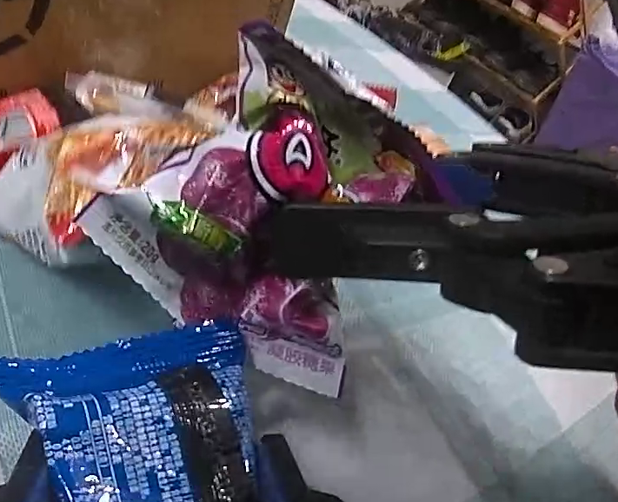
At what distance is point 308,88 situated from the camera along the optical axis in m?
0.14

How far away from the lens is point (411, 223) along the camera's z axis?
0.381ft

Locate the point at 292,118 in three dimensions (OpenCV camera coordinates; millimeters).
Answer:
(-3, -35, 141)

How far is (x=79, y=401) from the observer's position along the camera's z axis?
0.10 metres

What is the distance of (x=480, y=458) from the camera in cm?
21.8

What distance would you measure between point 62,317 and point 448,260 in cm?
16.2

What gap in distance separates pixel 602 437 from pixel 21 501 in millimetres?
293

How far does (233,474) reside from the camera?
10.9cm

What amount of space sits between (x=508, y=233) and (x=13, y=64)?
11.12 inches

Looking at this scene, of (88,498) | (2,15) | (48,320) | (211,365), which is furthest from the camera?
(2,15)

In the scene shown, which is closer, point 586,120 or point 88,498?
point 88,498

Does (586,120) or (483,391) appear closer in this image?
(483,391)

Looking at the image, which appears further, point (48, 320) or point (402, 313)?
point (402, 313)

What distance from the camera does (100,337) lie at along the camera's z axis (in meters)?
0.20

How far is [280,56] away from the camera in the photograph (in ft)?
0.46

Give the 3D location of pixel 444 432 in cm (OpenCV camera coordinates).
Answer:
(6.3, 7.6, 22.3)

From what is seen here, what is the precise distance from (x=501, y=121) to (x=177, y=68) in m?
2.10

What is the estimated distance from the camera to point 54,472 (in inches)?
3.68

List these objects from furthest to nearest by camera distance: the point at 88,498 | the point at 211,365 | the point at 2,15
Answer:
the point at 2,15 → the point at 211,365 → the point at 88,498

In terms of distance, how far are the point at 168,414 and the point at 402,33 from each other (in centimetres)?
187.5

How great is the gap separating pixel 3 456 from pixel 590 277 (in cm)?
17.9

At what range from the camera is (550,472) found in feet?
0.74

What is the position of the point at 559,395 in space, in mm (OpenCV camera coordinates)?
(145, 73, 270)
